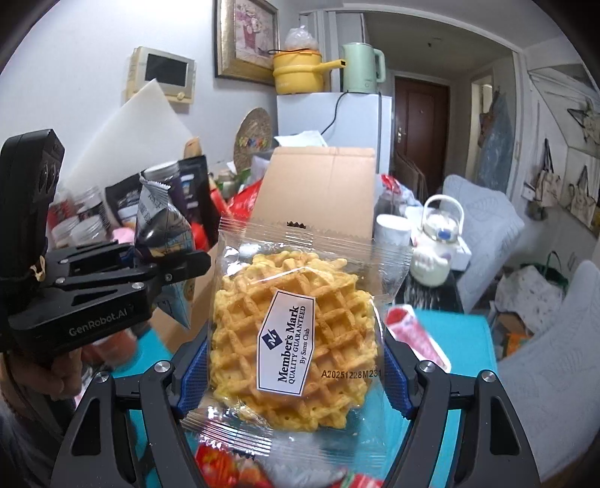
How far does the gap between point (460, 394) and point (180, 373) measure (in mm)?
101

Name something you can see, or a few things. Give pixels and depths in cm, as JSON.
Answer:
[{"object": "yellow waffle", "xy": [296, 338], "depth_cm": 8.6}, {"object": "white kettle", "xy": [435, 247], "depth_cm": 40.1}, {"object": "teal tablecloth", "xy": [465, 338], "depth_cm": 30.5}, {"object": "silver bag", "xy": [159, 222], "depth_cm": 11.1}, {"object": "box", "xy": [319, 191], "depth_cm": 42.3}]

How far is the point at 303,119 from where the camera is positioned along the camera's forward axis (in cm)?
88.4

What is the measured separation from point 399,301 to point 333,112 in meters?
0.801

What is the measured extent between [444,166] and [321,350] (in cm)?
390.3

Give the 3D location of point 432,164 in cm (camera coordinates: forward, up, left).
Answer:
(299.1, 145.3, -218.2)

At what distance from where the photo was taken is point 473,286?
44.2cm

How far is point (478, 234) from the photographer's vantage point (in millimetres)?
486

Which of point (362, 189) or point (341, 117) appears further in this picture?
point (341, 117)

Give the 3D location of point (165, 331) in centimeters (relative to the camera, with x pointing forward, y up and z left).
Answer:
(25.4, -9.6, 16.7)

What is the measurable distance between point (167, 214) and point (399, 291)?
0.456 metres

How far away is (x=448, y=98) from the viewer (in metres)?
2.311

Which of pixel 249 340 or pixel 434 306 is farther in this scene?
pixel 434 306

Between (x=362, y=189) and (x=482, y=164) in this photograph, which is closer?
(x=362, y=189)

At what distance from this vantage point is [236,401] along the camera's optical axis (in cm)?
7.8

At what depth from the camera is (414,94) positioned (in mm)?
2530

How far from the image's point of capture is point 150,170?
0.935ft

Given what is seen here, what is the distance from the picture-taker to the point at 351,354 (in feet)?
0.287
